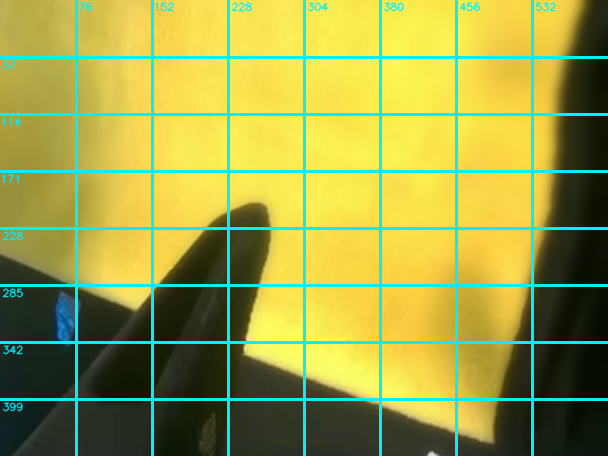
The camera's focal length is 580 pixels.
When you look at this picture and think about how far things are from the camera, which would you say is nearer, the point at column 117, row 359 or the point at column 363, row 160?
The point at column 117, row 359.

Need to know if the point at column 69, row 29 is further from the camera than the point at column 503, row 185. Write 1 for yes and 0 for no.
1

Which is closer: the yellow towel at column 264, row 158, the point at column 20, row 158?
The yellow towel at column 264, row 158.

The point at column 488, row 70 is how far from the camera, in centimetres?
16.6 cm.

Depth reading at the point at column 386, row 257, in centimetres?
19.1 cm.

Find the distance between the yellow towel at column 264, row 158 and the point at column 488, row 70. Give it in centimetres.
8.7 cm.

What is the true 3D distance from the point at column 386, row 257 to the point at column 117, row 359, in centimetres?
11.5 cm.

